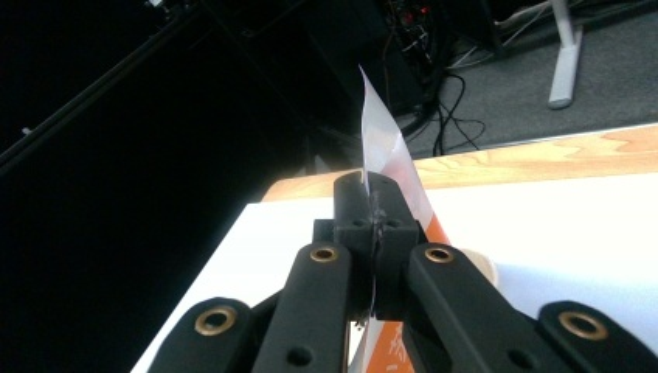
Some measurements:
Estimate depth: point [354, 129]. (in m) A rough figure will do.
1.8
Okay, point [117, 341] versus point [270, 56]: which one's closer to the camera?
point [117, 341]
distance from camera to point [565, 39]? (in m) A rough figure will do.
1.5
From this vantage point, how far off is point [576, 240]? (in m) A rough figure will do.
0.3
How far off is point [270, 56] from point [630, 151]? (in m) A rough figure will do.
1.4
